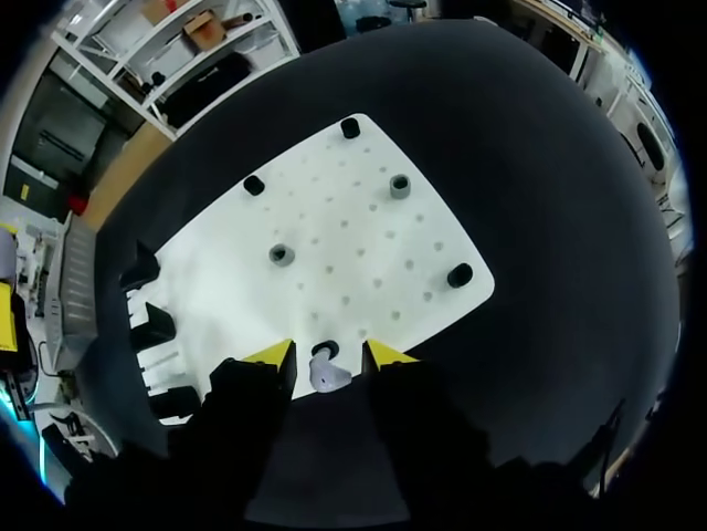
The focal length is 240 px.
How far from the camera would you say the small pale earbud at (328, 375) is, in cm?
Around 8.8 centimetres
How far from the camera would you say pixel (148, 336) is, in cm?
Around 13.1 centimetres
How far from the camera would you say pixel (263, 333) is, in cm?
Around 13.3 centimetres
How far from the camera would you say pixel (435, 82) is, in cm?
Around 16.0 centimetres
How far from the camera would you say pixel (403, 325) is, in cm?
Around 11.7 centimetres
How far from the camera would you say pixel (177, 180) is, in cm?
Around 20.7 centimetres
